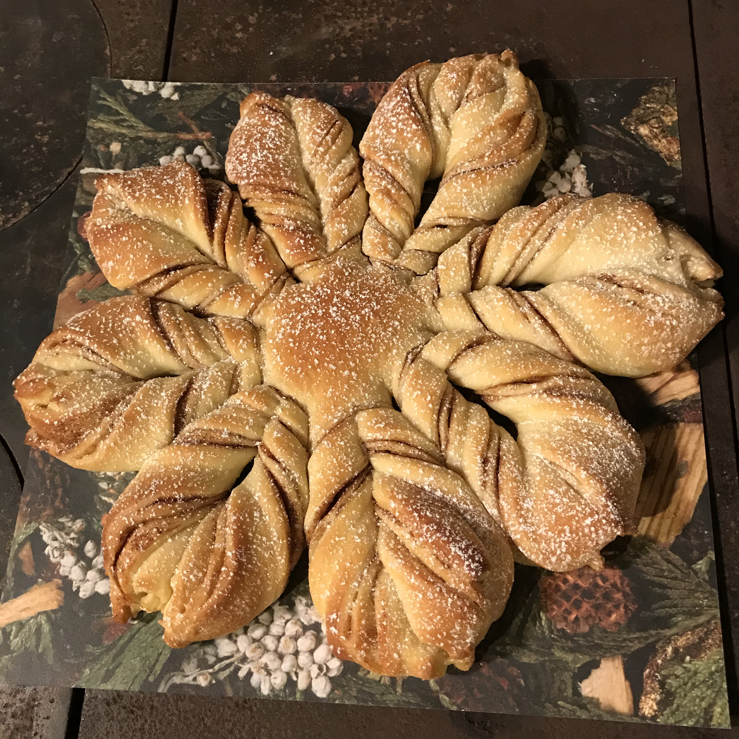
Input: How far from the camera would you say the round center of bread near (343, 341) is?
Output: The depth is 434 millimetres.
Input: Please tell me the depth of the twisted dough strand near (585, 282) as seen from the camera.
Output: 437 millimetres or so.
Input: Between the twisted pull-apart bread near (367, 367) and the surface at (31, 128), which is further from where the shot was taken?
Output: The surface at (31, 128).
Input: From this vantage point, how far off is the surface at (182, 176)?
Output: The camera is 472 millimetres from the surface at (182, 176).
